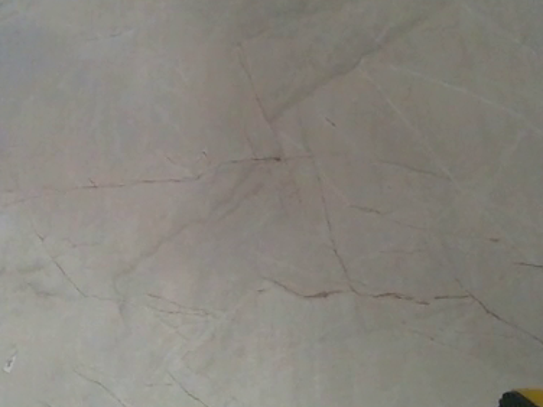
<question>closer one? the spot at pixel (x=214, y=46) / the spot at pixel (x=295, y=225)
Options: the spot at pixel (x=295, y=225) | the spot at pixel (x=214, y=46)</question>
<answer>the spot at pixel (x=295, y=225)</answer>
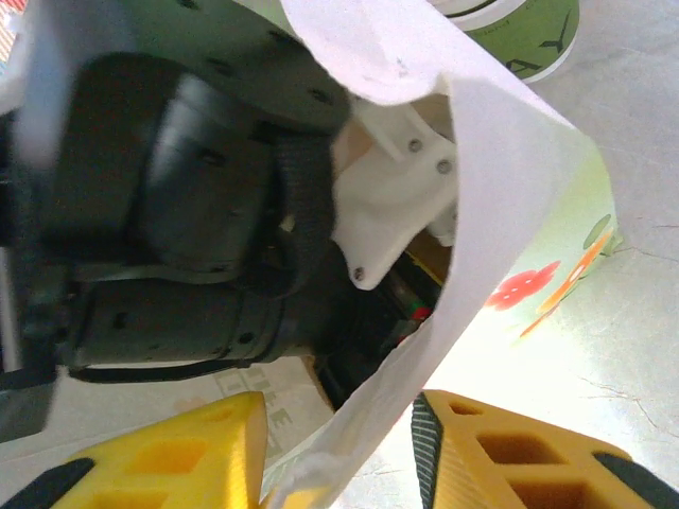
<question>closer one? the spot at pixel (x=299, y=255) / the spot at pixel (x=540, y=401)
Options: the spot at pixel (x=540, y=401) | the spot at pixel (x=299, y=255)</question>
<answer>the spot at pixel (x=299, y=255)</answer>
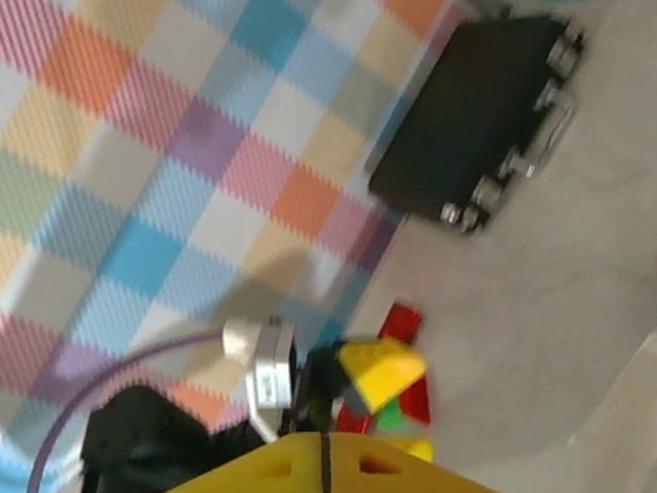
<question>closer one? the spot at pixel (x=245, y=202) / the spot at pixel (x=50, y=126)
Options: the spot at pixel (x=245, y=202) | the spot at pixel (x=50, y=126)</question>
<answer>the spot at pixel (x=50, y=126)</answer>
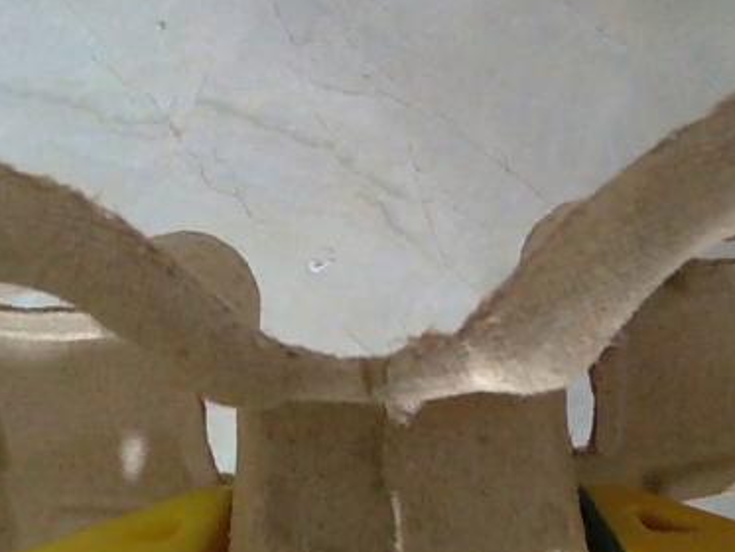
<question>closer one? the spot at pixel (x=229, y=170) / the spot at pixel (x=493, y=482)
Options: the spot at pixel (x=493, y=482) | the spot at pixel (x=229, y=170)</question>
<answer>the spot at pixel (x=493, y=482)</answer>
